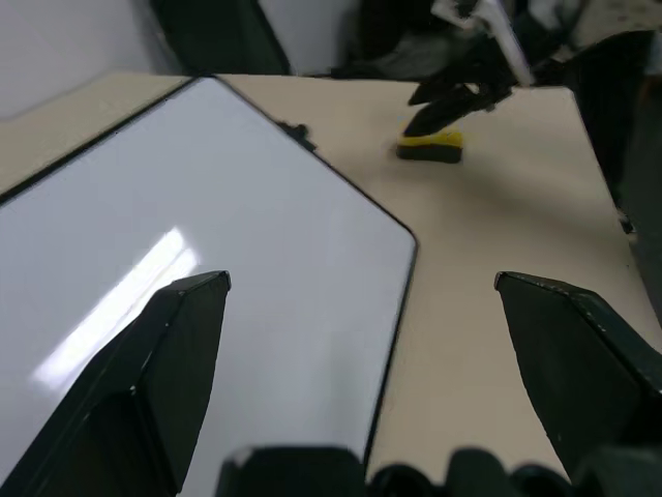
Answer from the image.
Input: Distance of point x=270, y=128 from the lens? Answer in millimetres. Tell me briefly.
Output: Estimated at 283mm.
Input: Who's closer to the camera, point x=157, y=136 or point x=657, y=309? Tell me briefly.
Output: Looks like point x=157, y=136.
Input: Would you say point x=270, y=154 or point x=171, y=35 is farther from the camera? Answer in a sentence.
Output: That's point x=171, y=35.
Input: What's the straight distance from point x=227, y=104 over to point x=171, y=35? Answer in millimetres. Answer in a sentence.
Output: I'd say 659mm.
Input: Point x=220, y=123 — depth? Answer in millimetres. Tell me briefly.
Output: Looks like 257mm.
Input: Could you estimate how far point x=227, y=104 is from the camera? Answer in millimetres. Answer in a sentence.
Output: Its depth is about 271mm.
